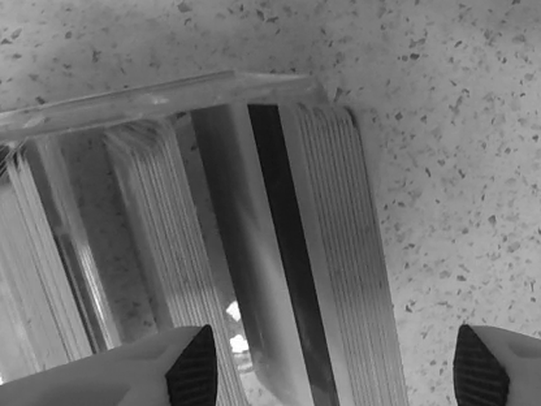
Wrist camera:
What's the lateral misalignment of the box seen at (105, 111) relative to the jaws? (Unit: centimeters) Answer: 7.3 centimeters to the left.
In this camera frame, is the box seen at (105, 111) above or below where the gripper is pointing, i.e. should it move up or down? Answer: Up.
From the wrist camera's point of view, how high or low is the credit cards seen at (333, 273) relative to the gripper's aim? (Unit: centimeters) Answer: 0.7 centimeters up.
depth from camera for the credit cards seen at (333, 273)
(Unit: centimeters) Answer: Roughly 10.1 centimeters.
